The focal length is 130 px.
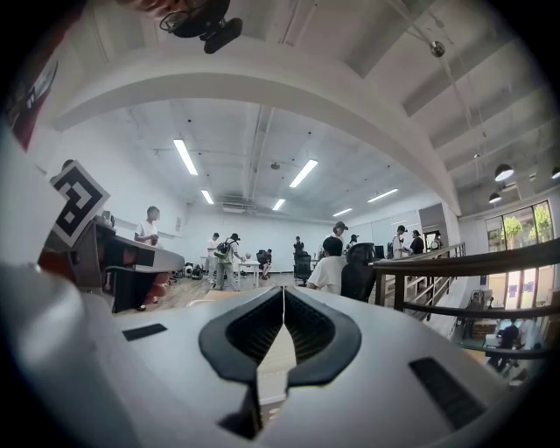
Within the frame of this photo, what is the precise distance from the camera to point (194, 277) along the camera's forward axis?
3.73 m

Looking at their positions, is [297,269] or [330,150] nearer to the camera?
[330,150]

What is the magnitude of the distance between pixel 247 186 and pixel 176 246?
12.652 ft

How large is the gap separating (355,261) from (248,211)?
5232mm

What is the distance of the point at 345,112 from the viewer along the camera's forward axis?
0.83 meters

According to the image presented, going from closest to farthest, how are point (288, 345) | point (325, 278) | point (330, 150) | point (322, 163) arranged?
point (288, 345) < point (325, 278) < point (330, 150) < point (322, 163)

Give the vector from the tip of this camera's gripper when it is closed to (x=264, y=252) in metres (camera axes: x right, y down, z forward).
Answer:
(-0.803, 1.258, 5.523)

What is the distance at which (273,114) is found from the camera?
194.9cm

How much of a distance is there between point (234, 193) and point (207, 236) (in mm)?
2160

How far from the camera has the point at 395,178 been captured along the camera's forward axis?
3885 millimetres

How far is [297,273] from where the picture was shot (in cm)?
369.0

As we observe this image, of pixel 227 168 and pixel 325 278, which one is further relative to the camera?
pixel 227 168

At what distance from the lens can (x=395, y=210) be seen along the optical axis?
4084 mm

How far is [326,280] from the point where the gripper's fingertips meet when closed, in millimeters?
1087

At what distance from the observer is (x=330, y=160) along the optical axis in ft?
11.56

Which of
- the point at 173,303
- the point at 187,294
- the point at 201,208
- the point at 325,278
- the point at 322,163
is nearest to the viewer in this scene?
the point at 325,278

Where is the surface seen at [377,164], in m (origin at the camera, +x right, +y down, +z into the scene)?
(2.936, -1.790, 3.441)

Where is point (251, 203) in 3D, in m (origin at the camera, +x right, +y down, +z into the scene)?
(-1.401, -0.830, 5.714)

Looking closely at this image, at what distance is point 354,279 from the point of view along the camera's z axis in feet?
3.00

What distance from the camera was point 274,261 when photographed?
19.108 ft

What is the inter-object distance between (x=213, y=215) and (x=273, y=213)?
263.9 cm

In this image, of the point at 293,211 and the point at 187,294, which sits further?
the point at 293,211

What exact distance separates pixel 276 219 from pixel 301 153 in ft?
11.04

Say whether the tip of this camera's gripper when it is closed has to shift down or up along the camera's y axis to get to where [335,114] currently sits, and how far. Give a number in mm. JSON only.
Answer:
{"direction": "up", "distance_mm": 932}

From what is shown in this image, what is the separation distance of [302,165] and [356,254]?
3.48 m

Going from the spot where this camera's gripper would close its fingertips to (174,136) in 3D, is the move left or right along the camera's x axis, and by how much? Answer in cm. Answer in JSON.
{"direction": "left", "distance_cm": 244.3}

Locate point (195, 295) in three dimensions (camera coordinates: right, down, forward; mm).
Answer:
(-1972, 1643, 2438)
